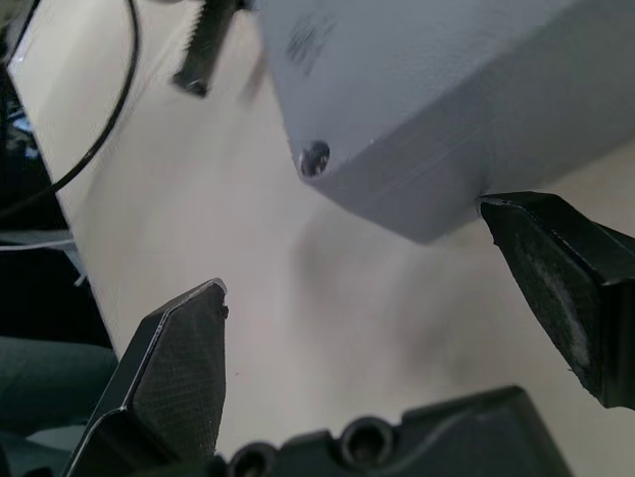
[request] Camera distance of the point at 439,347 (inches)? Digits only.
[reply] 4.3
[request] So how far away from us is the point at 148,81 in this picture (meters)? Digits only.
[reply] 0.255
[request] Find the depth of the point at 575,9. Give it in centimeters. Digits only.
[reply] 6.2
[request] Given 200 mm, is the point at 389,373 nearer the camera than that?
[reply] yep
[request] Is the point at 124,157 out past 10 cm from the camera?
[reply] yep
